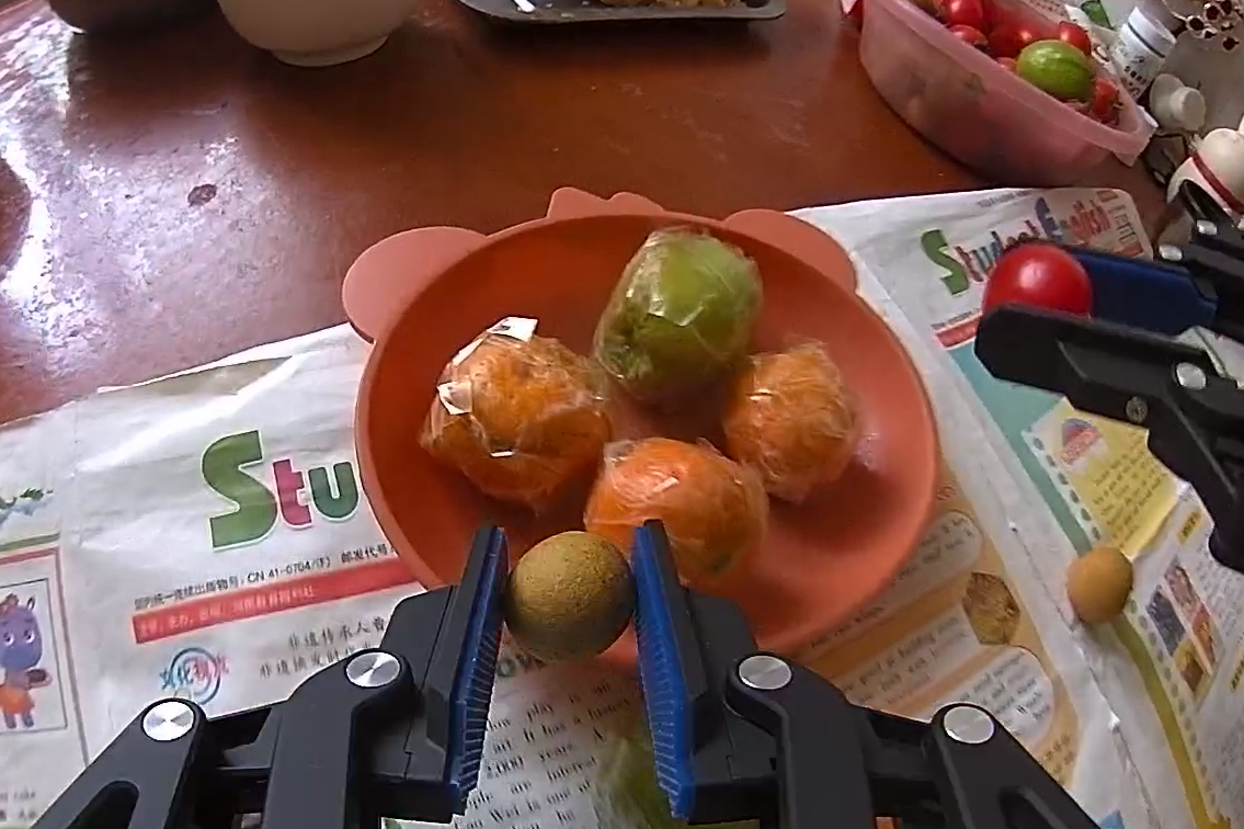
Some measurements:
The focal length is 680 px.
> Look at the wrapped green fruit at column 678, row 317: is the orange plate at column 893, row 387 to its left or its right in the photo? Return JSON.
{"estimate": "right"}
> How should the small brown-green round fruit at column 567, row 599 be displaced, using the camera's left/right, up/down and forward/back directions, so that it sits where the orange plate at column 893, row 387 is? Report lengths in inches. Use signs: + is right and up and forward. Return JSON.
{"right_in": 3.9, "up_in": 1.3, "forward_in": 3.1}
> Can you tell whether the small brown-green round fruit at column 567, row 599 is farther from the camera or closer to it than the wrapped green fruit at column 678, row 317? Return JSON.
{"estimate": "closer"}
